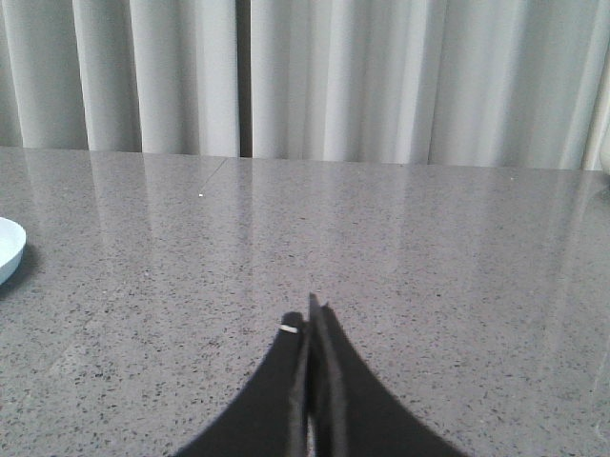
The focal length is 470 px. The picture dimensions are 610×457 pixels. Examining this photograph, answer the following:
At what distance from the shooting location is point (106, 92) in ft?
2.402

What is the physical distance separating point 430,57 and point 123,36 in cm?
45.7

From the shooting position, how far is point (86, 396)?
0.241 metres

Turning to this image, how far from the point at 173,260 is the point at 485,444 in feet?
0.857

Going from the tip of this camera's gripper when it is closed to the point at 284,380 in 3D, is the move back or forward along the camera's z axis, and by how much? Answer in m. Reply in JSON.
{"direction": "back", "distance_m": 0.035}

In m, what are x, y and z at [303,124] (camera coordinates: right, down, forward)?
(0.002, -0.147, 0.737)

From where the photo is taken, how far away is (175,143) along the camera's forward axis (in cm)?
76.7

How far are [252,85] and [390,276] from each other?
44.8 centimetres

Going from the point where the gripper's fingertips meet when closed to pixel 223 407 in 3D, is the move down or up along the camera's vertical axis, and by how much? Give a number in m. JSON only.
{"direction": "down", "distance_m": 0.063}

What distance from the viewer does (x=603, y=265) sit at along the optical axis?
15.78 inches

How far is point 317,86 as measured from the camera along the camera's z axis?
70.1cm

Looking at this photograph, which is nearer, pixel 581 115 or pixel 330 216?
pixel 330 216

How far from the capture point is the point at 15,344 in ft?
0.913

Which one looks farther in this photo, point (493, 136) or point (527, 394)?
point (493, 136)

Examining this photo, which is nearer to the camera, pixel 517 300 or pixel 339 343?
pixel 339 343

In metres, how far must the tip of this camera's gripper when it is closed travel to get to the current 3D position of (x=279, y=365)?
0.031

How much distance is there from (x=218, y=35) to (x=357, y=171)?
0.286 meters

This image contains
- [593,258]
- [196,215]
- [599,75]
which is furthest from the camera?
[599,75]

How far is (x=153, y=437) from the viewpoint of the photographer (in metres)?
0.218

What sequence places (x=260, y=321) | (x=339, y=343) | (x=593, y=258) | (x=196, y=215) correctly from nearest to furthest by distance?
(x=339, y=343), (x=260, y=321), (x=593, y=258), (x=196, y=215)

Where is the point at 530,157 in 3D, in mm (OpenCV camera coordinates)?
(356, -93, 737)

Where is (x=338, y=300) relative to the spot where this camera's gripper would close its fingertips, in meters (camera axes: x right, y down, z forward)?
(0.023, 0.027, 0.217)

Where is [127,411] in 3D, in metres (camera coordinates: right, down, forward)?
(-0.086, 0.095, 0.232)

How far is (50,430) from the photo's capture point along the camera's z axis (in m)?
0.220

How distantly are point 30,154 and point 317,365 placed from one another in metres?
0.730

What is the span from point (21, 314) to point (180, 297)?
0.100m

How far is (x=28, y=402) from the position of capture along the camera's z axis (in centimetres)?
23.6
